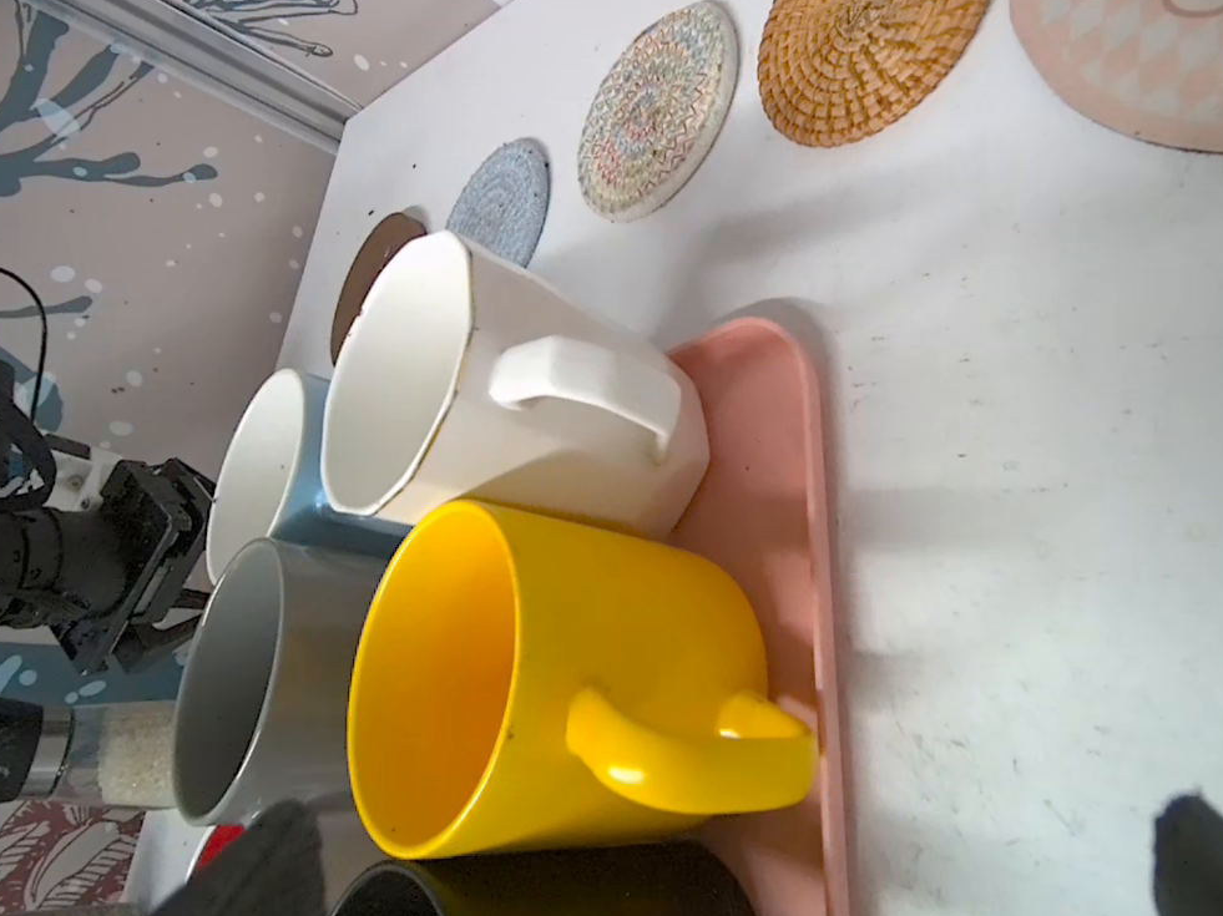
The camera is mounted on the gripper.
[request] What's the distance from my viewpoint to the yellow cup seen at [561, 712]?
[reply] 19.3 cm.
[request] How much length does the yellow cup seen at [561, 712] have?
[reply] 11.7 cm.
